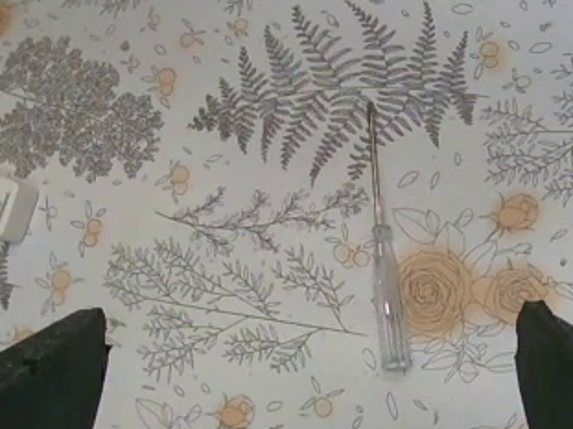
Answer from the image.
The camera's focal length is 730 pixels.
Tell me the distance between the camera and the spot at (214, 172). Roughly is fine. Don't use digits.
forty centimetres
camera to the spot at (535, 352) distance pls
Roughly is fine. Don't use digits.
thirteen centimetres
Does the spot at (251, 341) appear closer to the camera than the spot at (13, 367) in this picture? (Y/N)
N
How far does the camera sit from the spot at (513, 83)? Roughly is fine. Don't use digits.
thirty-five centimetres
Looking at this photo, what's the depth of the spot at (273, 236)? Roughly is fine. Don't use digits.
thirty-eight centimetres
